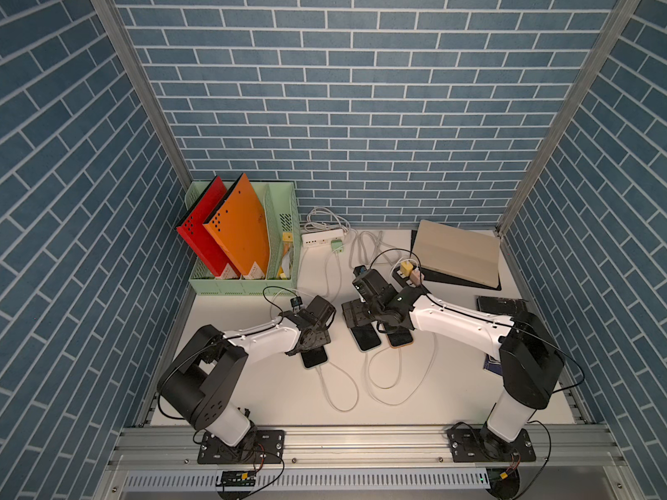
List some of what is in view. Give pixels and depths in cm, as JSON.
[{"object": "middle phone green case", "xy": [365, 340], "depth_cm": 90.4}, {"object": "black power strip", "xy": [405, 280], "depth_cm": 104.4}, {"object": "yellow charger plug", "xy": [406, 267], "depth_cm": 102.4}, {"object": "aluminium front rail", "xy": [316, 448], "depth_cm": 76.4}, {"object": "red file folder", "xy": [191, 228], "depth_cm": 84.4}, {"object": "white power strip", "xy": [323, 240], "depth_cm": 115.7}]
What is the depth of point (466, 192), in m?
1.146
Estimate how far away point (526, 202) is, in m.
1.133
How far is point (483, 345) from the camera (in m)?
0.510
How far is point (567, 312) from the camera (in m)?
0.918
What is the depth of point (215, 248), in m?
0.872
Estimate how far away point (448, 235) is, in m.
1.235
